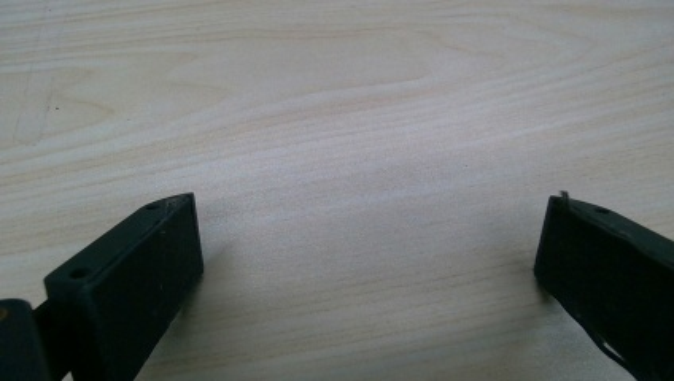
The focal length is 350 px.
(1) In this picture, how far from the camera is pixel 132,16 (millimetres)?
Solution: 150
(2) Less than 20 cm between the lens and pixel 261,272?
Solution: Yes
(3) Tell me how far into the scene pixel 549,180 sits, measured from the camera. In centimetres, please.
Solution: 11.2
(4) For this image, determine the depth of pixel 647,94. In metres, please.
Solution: 0.127
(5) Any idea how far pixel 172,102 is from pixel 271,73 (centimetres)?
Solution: 3.9
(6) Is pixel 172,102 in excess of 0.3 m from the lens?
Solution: No
